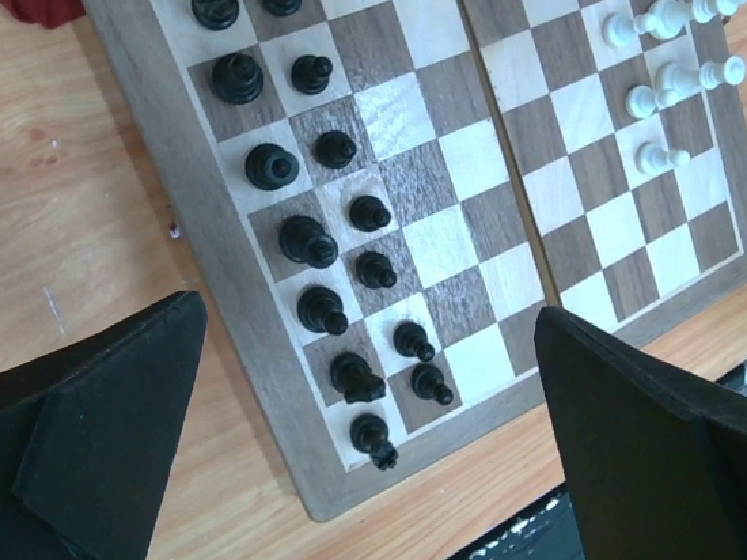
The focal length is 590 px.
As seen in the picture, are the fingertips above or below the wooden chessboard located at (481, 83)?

below

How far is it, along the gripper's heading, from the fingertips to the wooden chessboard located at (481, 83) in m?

0.141

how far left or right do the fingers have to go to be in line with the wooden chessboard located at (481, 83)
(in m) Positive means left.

-0.048

